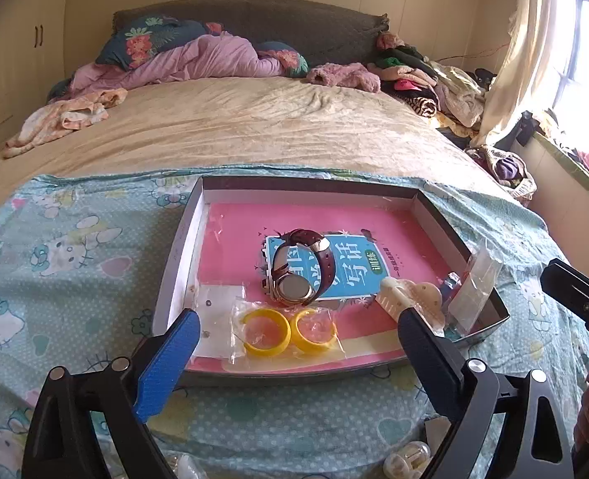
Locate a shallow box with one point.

181,244

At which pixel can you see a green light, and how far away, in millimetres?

not in this picture

